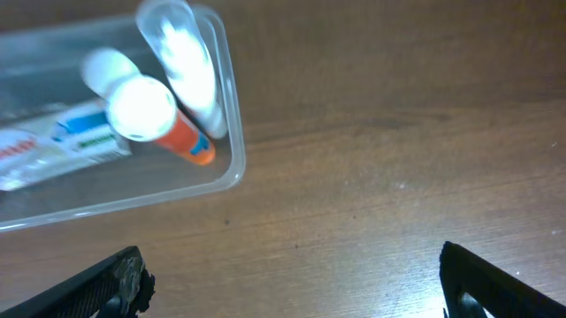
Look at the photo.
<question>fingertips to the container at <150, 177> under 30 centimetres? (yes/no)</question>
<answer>yes</answer>
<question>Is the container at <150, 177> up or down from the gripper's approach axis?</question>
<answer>down</answer>
